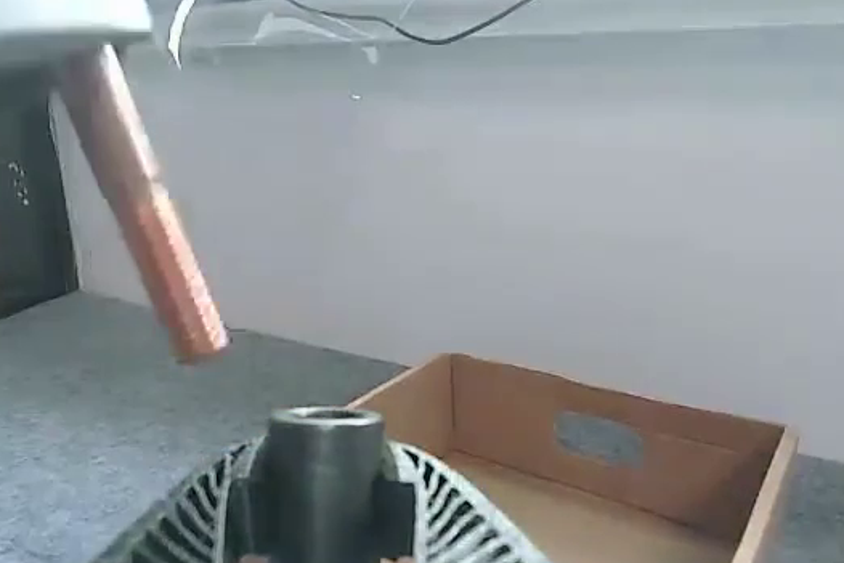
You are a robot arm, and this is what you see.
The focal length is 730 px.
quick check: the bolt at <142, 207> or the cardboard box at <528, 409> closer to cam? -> The bolt
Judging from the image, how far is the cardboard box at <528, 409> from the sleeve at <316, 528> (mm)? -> Approximately 330 millimetres
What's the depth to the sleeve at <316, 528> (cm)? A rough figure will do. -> Approximately 11 centimetres
